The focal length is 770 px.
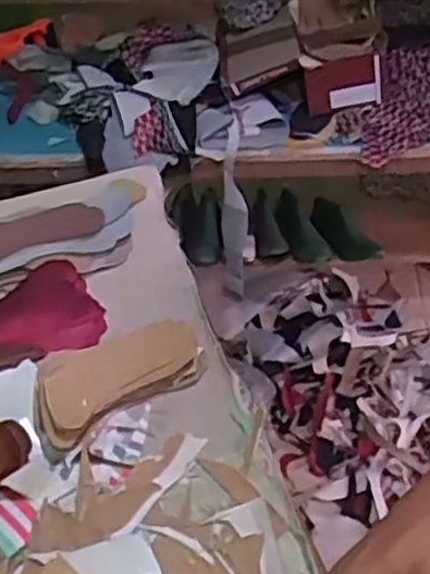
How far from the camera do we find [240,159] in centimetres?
133.4

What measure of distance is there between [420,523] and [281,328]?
4.908 feet

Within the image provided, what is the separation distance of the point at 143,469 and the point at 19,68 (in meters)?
0.99

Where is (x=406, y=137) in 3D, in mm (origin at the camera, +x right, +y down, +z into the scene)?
(333, -259, 1311)

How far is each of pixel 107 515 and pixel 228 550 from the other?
0.12 m

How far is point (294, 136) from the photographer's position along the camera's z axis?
1.34 metres

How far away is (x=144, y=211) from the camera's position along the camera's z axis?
102.0 cm

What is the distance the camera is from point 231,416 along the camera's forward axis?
81.7cm

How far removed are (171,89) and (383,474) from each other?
88.4 cm

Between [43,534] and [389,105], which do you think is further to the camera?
[389,105]

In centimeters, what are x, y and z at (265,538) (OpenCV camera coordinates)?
(4.6, 22.9, 72.1)

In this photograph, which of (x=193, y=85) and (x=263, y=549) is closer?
(x=263, y=549)

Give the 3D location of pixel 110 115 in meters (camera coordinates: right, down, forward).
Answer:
(-0.179, -0.294, 1.314)

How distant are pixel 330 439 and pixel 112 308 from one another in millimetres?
877

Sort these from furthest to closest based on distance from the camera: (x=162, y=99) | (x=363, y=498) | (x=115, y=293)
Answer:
(x=363, y=498) > (x=162, y=99) > (x=115, y=293)

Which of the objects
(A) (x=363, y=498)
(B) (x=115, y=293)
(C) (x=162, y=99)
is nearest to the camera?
(B) (x=115, y=293)

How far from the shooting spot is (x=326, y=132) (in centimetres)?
134.7

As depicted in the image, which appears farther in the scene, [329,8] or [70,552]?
[329,8]

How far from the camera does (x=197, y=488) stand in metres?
0.76

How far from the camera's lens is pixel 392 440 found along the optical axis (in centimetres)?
164.3

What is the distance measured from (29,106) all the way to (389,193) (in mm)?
850

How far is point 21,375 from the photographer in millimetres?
815

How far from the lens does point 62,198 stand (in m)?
1.03
